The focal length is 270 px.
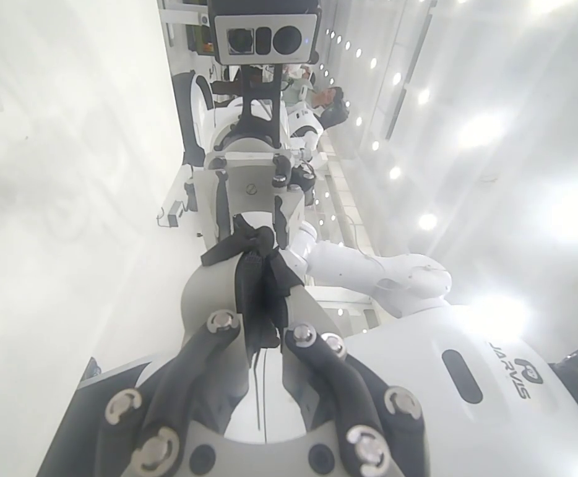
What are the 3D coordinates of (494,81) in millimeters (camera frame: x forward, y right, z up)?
(4001, 2625, 1984)

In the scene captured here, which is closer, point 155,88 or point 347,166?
point 155,88

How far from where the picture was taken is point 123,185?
1.316 feet

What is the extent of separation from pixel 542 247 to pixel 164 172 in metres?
4.35

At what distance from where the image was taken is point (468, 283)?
4304mm

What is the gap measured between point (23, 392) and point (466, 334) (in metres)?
0.52

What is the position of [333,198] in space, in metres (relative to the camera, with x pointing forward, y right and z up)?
(6.059, 0.915, 0.805)

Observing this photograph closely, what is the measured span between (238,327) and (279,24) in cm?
18.3

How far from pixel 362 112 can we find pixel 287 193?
667.5 centimetres

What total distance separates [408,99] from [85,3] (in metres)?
5.92

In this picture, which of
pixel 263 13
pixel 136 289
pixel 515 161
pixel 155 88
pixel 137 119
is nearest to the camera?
pixel 263 13

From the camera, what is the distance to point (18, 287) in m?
0.22

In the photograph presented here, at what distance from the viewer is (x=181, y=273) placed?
9.138ft

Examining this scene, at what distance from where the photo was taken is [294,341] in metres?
0.09

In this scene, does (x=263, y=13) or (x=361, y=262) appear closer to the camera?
(x=263, y=13)

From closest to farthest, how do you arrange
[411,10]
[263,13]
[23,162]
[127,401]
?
[127,401]
[263,13]
[23,162]
[411,10]

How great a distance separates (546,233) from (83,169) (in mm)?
4493

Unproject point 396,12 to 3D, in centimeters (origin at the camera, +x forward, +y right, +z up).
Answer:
(540.5, 184.8, 391.7)

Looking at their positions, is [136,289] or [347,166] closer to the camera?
[136,289]

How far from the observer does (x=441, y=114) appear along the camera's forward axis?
15.418 ft

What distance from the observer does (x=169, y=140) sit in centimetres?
60.4

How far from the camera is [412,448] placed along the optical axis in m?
0.06

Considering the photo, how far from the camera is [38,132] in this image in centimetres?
24.9
